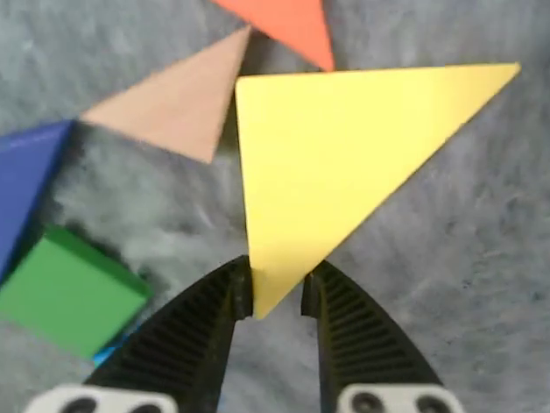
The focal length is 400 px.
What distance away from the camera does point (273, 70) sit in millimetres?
109

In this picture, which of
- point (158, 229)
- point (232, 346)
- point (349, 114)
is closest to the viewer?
point (349, 114)

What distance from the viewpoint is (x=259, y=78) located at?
0.105m

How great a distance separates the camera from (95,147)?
0.118 metres

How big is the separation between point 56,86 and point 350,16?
0.272 ft

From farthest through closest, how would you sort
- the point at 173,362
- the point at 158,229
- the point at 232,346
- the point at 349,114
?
the point at 232,346
the point at 158,229
the point at 349,114
the point at 173,362

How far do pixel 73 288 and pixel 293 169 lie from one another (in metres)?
0.083

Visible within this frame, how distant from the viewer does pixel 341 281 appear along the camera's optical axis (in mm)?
112

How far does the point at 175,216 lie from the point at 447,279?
10.0 centimetres

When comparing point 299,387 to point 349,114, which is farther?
point 299,387

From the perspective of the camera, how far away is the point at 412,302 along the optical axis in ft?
0.495

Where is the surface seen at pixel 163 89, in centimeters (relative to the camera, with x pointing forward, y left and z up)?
(10.5, 3.0, 3.1)

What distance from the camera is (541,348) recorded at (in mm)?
166

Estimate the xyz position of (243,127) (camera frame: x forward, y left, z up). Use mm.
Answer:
(107, 8, 21)

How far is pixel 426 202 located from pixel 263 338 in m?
0.079

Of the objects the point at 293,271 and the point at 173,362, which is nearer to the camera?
the point at 173,362

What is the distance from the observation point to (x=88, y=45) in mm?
106

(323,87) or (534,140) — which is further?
(534,140)

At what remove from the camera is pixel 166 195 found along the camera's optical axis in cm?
12.6

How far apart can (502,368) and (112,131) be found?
0.582 ft

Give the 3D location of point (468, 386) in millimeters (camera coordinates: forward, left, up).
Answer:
(173, -83, -77)

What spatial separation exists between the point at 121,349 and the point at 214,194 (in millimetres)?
56

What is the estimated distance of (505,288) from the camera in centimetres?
15.1
